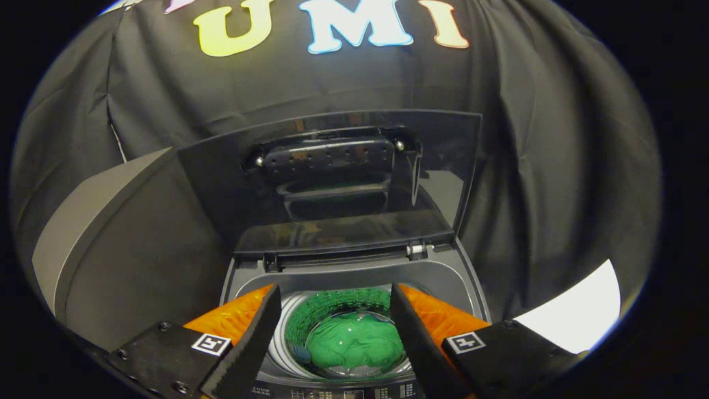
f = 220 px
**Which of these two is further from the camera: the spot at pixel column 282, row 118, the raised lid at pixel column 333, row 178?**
The spot at pixel column 282, row 118

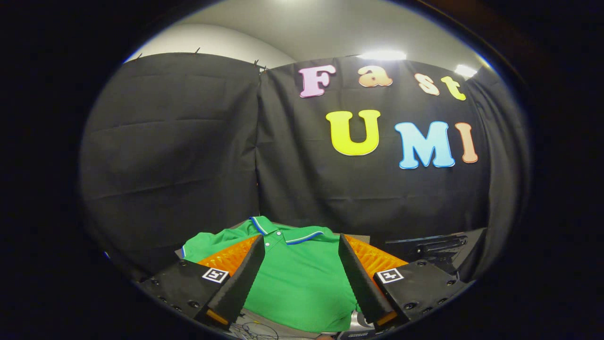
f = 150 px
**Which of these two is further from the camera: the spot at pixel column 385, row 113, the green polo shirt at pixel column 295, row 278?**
The spot at pixel column 385, row 113

